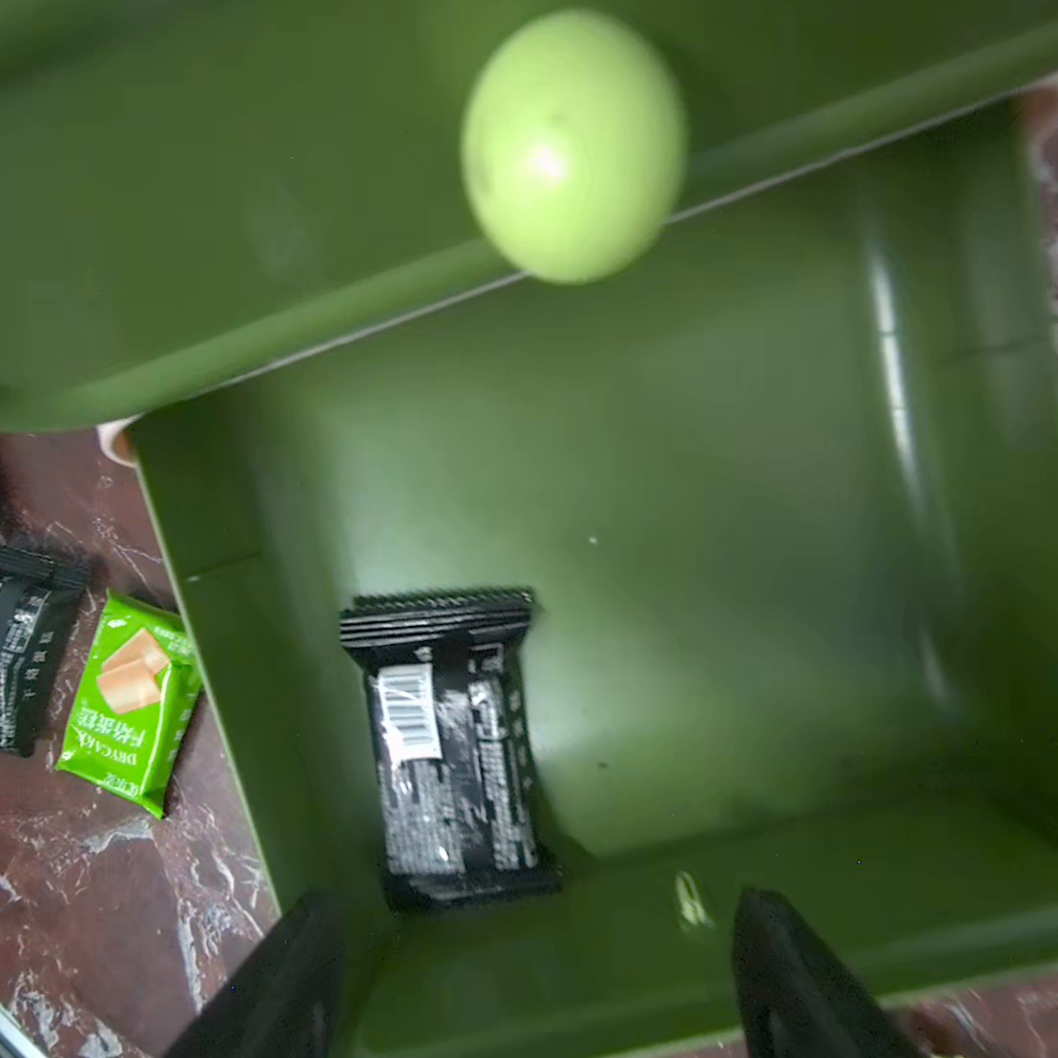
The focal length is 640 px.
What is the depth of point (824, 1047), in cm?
6.8
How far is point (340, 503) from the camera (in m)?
0.19
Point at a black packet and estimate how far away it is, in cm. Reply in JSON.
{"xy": [433, 647], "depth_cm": 18.1}
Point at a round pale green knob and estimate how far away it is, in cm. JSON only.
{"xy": [573, 122], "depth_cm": 6.2}
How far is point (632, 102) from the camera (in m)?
0.06
